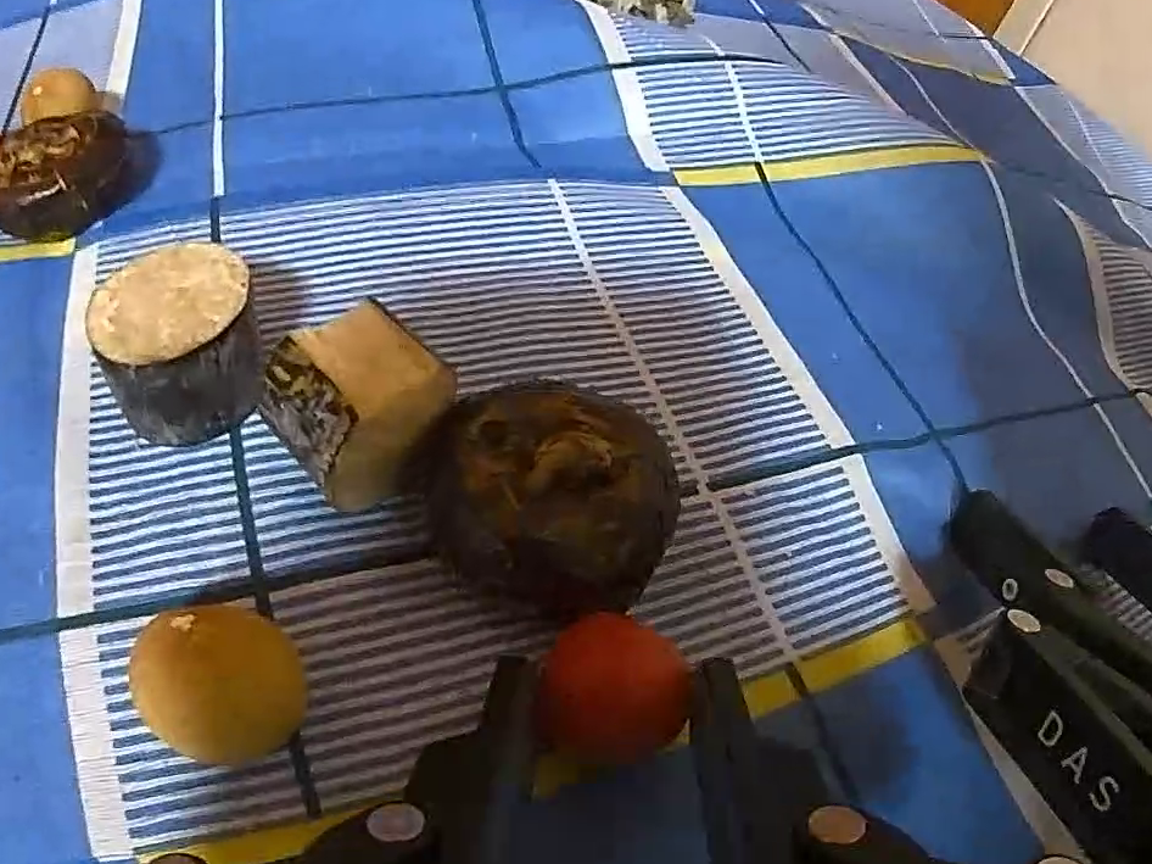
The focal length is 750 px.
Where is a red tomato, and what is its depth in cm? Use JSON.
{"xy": [613, 702], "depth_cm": 11.2}
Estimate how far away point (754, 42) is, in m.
0.312
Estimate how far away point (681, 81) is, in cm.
23.1
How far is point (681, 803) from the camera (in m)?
0.125
